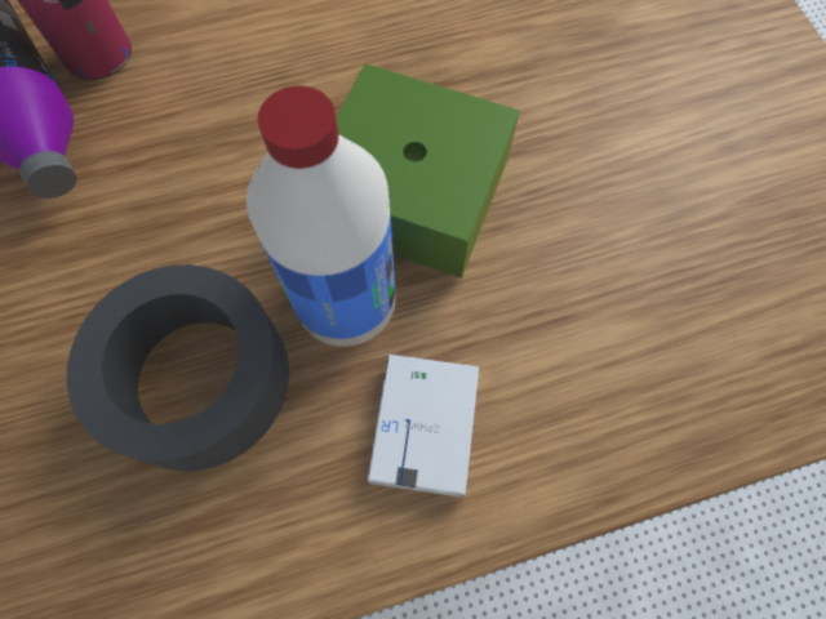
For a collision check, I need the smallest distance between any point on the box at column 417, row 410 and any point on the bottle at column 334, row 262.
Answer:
About 20 millimeters.
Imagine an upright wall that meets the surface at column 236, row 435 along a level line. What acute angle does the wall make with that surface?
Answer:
About 1 degree.
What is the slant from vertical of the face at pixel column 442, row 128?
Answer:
About 90 degrees.
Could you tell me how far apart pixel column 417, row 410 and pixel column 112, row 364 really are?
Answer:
About 179 millimeters.
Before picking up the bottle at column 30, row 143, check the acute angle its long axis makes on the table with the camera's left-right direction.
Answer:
About 56 degrees.
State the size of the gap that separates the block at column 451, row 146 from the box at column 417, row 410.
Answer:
About 65 millimeters.
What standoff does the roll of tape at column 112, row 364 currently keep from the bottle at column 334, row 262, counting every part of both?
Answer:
About 16 millimeters.
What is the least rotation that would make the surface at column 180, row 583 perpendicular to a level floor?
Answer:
About 90 degrees.
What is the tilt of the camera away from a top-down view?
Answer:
About 22 degrees.
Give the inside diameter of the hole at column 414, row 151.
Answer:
About 15 millimeters.
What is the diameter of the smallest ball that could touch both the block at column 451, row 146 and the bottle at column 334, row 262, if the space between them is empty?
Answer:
About 8 millimeters.
